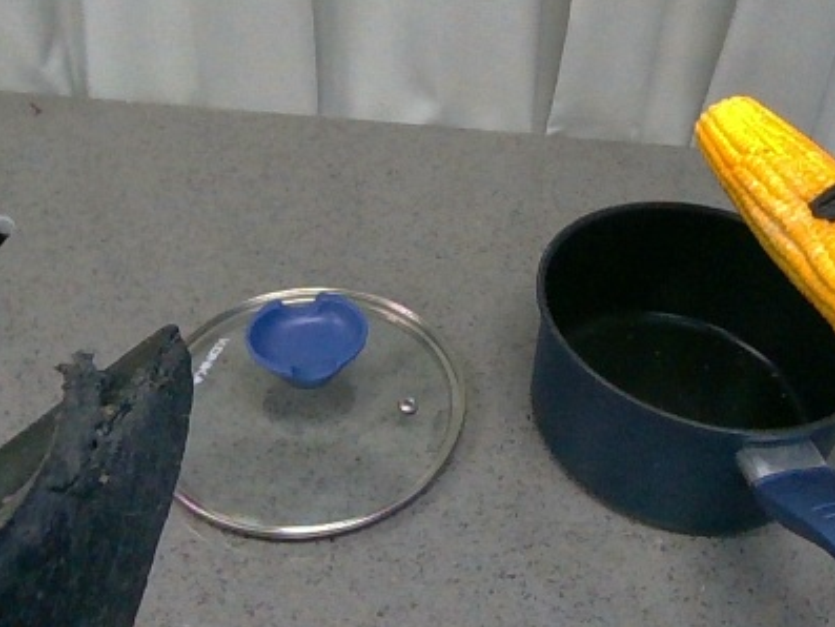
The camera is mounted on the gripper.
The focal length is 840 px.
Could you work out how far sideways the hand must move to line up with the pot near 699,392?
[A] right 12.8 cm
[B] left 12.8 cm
A
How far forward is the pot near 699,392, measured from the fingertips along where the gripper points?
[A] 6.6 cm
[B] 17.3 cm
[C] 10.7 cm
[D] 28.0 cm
D
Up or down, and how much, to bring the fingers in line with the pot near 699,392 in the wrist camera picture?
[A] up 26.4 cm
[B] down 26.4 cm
B
